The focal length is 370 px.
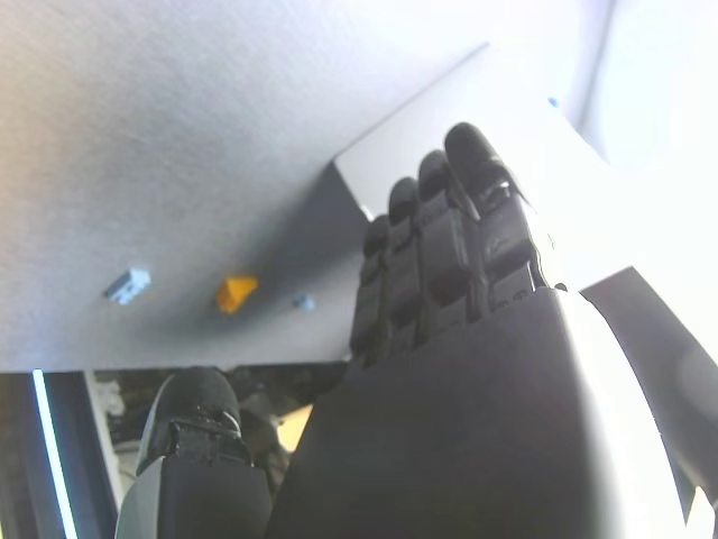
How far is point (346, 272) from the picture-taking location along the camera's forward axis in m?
0.487

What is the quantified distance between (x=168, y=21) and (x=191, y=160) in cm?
8.2

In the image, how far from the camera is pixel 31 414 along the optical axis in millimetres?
497

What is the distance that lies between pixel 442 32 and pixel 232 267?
0.259 meters

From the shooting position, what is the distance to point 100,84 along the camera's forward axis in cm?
16.6

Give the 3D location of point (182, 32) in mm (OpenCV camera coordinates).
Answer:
(-91, -115, 165)

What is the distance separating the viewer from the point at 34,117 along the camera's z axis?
0.164m

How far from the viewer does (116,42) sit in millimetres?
155

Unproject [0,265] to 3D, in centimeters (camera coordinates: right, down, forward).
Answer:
(-23.8, -1.3, 22.3)

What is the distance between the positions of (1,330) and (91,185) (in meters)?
0.165

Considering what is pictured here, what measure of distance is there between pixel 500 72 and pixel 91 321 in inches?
15.10

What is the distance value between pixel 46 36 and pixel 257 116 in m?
0.100

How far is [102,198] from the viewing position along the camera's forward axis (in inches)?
8.62

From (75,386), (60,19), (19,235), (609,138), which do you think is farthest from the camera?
(75,386)

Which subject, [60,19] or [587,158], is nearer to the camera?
[60,19]

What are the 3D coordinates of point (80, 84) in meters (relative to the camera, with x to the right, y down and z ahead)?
(-0.137, -0.091, 0.162)

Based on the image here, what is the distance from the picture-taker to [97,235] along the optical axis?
9.49 inches

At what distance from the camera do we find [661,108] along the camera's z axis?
1.044ft

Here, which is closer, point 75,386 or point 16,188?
point 16,188

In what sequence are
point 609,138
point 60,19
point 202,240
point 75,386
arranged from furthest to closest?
point 75,386 > point 609,138 > point 202,240 > point 60,19

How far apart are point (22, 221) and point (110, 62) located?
11.4 centimetres

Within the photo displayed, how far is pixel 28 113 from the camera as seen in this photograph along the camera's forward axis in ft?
0.530

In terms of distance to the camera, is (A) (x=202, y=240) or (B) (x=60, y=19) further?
(A) (x=202, y=240)
